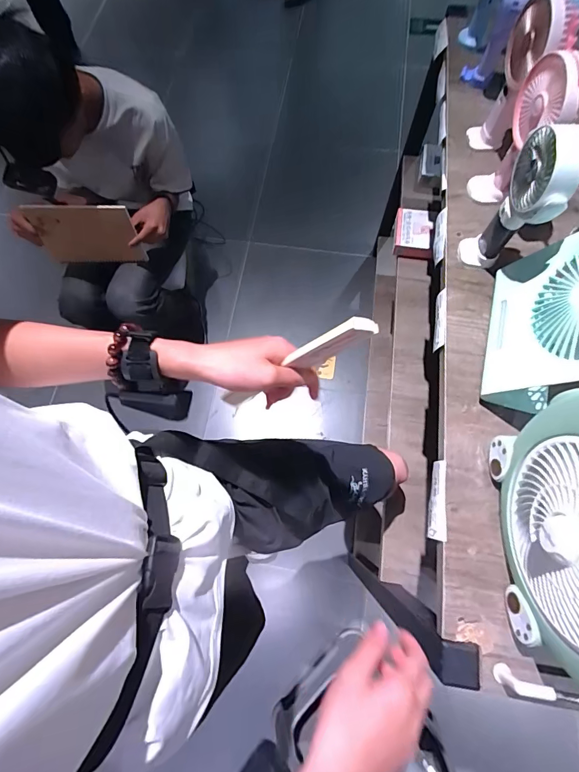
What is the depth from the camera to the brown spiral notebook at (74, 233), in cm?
97.9
